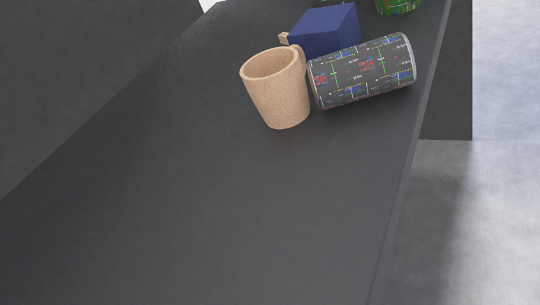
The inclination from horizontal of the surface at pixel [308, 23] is 0 deg.
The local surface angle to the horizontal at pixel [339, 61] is 23 deg.
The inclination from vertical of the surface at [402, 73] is 2 deg.
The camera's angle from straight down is 53 deg.
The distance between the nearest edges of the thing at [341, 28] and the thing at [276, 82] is 28 mm.
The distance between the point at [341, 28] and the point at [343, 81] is 123 mm.
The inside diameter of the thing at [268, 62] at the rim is 67 mm.
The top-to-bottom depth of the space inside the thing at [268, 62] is 77 mm.
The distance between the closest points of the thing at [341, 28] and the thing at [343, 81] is 43 mm.
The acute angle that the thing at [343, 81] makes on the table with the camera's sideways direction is 1 deg.
